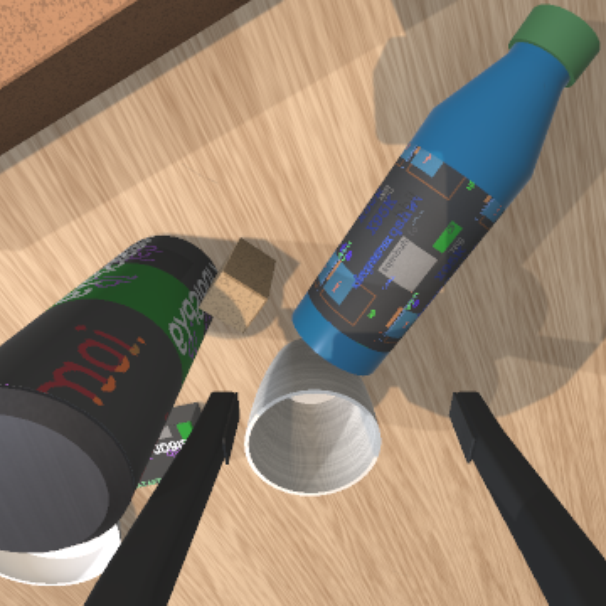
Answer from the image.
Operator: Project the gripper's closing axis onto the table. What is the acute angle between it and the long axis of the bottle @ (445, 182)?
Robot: 57°.
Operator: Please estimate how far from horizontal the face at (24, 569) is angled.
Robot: 68°.
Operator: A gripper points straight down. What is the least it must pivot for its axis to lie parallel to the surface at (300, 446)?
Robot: 7°.
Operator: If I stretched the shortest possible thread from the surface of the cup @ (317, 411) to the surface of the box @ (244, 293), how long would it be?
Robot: 0.030 m.
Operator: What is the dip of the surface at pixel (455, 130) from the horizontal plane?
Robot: 46°.
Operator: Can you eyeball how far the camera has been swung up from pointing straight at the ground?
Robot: 24°.
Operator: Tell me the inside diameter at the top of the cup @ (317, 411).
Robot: 0.058 m.
